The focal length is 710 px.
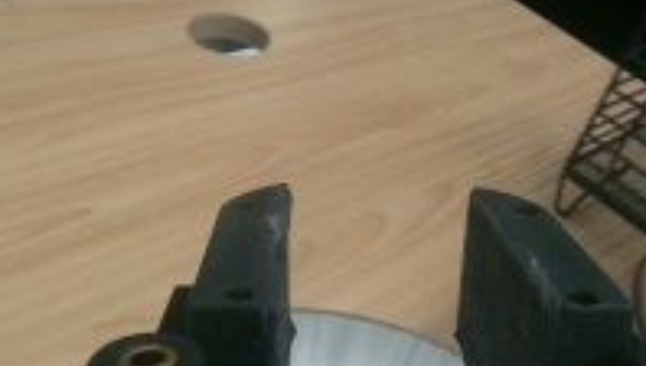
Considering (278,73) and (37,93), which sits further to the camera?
(278,73)

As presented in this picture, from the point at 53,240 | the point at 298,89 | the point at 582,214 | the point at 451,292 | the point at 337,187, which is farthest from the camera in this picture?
the point at 298,89

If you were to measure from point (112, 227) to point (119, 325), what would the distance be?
52mm

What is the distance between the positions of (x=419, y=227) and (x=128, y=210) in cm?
13.3

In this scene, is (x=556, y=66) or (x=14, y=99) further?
(x=556, y=66)

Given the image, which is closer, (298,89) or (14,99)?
(14,99)

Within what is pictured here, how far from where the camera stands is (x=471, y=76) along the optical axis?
0.46 meters

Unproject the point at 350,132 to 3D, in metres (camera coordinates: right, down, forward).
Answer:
(0.015, -0.027, 0.382)

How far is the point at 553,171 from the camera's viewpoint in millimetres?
394

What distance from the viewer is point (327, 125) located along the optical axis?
38.1 centimetres

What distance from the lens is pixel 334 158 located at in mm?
361

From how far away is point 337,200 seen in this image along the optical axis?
0.34 m

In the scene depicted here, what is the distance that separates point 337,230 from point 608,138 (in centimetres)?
16.9

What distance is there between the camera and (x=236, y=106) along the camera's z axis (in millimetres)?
378

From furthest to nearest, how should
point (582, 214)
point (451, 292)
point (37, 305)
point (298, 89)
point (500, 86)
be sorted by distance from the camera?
point (500, 86) → point (298, 89) → point (582, 214) → point (451, 292) → point (37, 305)

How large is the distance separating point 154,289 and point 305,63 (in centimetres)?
19.7

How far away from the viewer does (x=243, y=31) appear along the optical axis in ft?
1.45

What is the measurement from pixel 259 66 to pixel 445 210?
0.14 meters

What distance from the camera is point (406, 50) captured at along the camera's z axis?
46.3 cm

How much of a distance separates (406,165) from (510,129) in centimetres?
8.6

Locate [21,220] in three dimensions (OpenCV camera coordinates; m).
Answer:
(-0.122, 0.015, 0.285)

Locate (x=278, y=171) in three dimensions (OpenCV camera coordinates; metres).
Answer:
(-0.021, -0.005, 0.344)

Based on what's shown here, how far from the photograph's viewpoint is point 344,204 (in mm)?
335
